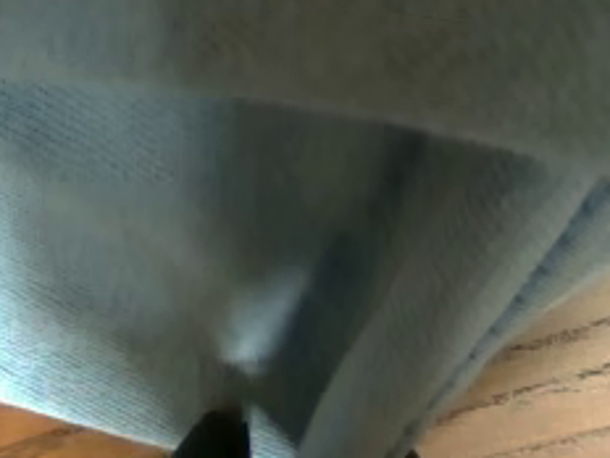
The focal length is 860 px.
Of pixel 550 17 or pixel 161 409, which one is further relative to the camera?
pixel 161 409

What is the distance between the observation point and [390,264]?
0.243 feet

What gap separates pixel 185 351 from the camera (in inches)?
3.51

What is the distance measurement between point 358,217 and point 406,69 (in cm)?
2.9

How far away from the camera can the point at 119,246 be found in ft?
0.268

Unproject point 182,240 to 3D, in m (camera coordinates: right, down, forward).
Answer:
(-0.011, 0.001, 0.079)

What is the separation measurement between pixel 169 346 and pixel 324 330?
0.017 meters

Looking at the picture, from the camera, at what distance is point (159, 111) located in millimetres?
70

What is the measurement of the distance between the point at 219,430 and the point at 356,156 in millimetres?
35

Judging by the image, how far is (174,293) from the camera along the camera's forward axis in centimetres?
8.4

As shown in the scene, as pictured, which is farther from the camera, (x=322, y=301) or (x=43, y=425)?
(x=43, y=425)

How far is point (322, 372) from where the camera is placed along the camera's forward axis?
8.5 centimetres

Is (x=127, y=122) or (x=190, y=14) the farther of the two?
(x=127, y=122)

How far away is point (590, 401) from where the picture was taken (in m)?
0.089

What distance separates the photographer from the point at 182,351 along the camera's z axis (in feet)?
0.293

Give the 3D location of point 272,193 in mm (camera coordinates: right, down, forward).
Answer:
(-3, -3, 74)

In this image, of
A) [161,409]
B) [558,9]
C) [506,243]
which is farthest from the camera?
[161,409]

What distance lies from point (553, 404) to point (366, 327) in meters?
0.025

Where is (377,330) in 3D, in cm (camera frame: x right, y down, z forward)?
(0.6, 0.9, 7.5)

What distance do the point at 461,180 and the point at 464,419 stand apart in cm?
3.8

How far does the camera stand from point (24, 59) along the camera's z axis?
52 millimetres

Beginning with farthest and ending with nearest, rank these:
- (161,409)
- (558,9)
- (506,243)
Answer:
(161,409) > (506,243) > (558,9)
